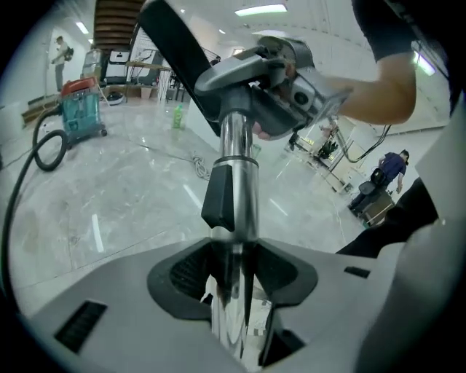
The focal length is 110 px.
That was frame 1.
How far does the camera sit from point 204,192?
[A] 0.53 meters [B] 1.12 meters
A
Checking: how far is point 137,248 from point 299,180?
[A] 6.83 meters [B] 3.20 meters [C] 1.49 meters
C
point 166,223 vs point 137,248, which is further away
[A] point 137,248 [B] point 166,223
B
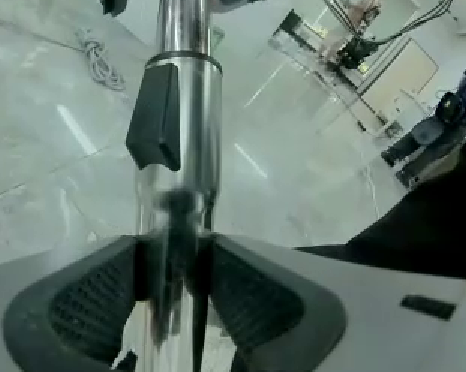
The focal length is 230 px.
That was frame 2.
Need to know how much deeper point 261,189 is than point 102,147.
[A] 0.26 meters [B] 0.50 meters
A
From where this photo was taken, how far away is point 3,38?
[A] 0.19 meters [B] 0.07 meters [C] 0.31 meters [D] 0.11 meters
C
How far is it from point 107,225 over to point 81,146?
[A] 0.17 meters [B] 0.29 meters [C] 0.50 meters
A
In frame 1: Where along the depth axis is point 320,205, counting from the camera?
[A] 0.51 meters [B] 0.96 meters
B
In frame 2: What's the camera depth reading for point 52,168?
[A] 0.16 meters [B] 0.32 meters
B
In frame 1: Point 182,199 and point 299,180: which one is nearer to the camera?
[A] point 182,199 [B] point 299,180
A
